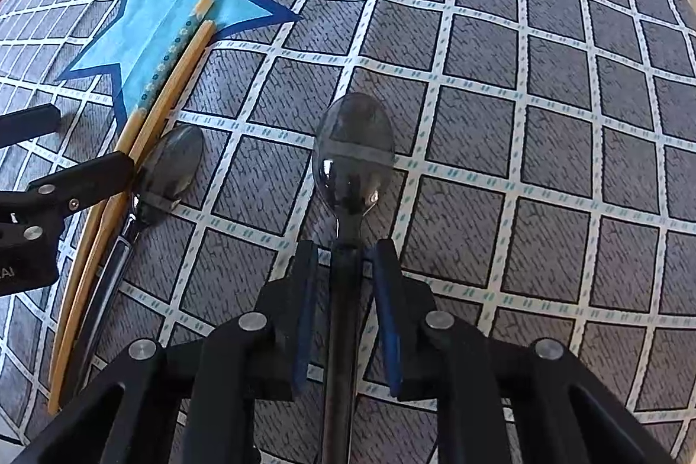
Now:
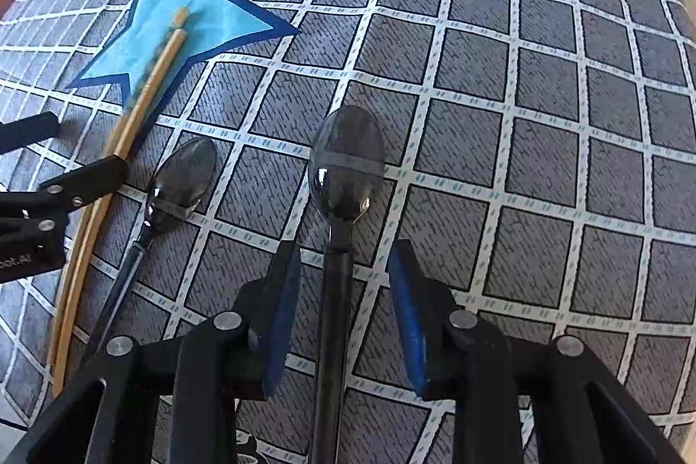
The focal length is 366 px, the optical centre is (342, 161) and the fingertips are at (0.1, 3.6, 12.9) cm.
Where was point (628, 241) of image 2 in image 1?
[644, 232]
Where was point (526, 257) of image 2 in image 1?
[544, 250]
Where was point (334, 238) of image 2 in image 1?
[342, 234]
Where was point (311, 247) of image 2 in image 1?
[317, 243]
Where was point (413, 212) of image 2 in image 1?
[426, 204]
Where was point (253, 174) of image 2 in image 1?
[252, 165]
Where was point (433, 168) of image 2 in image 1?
[445, 158]
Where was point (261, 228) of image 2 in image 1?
[262, 224]
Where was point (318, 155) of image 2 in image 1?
[322, 145]
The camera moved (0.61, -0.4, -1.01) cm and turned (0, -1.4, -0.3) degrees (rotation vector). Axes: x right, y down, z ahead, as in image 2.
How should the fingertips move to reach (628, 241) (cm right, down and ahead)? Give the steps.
Same point in image 1: (644, 232)
Lens distortion: too large to triangulate
Depth by eye ≈ 11.9 cm
Right of the camera ≈ 12.4 cm
Down from the camera ≈ 3.5 cm
Offset = (right, down, depth) - fingertips = (12.4, 3.5, 11.9) - (0.1, 3.6, 12.9) = (12.3, -0.1, -1.0) cm
Between the fingers? no
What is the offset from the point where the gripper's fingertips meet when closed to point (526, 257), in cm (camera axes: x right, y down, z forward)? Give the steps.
Same point in image 1: (544, 250)
Lens distortion: too large to triangulate
Depth by eye ≈ 12.8 cm
Right of the camera ≈ 7.3 cm
Down from the camera ≈ 3.8 cm
Offset = (right, down, depth) - fingertips = (7.3, 3.8, 12.8) - (0.1, 3.6, 12.9) = (7.2, 0.2, -0.1) cm
Between the fingers? no
